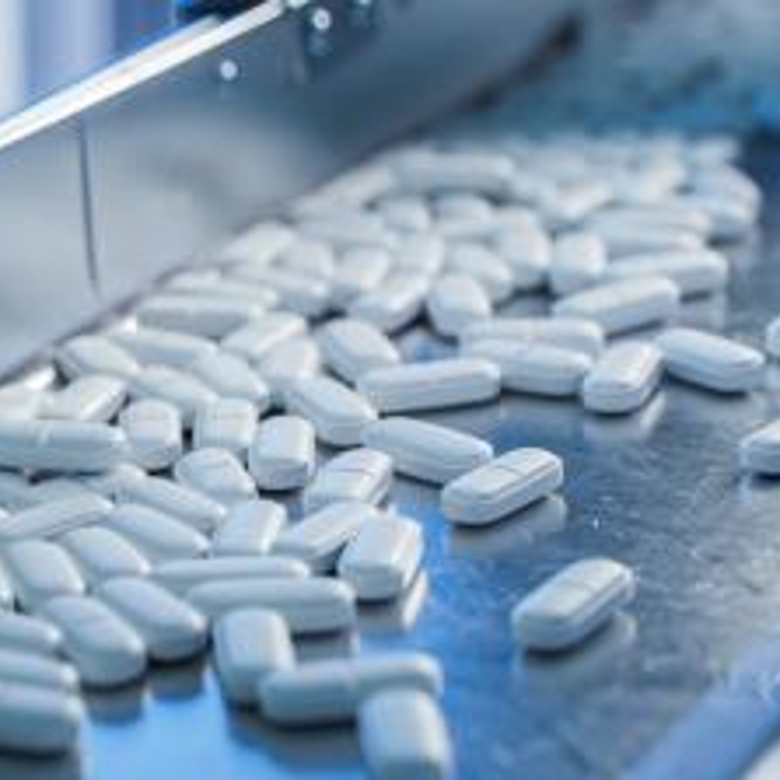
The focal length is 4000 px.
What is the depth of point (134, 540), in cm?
43.7
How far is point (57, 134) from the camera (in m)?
0.508
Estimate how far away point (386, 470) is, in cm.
45.9
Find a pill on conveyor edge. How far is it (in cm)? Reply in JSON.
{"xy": [341, 687], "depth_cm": 39.4}
